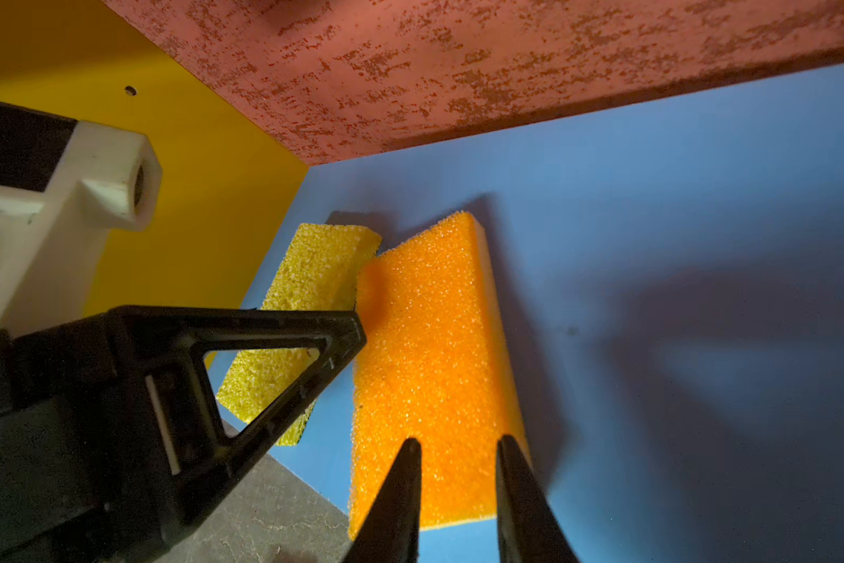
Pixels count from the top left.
Q1. How far ahead, along the approach direction, is the orange sponge seen at (435, 388) from the gripper fingers (cm)? Leave out the unit.
A1. 4.0

Q2. how far left or right do the fingers have to go to be in line with the pale yellow sponge seen at (328, 252)
Use cm. Leave out the unit. Count right as positive.
A2. -8.1

Q3. what's the side-to-side gap from the fingers to the orange sponge seen at (435, 388)
Use cm. Leave out the unit. Use signs: + is right.
A3. -0.7

